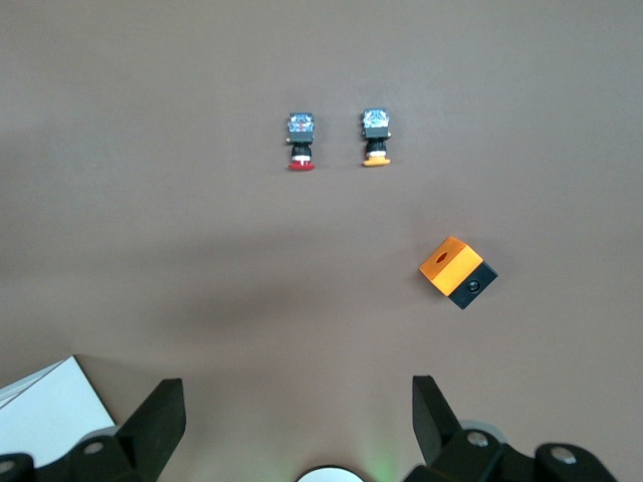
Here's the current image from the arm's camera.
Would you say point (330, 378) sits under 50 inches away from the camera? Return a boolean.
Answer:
true
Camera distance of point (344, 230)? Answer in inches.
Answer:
~23.7 inches
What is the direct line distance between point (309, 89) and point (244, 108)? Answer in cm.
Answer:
~9.9 centimetres
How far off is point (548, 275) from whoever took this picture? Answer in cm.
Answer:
~61.6 centimetres
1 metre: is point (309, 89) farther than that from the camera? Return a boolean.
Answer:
false
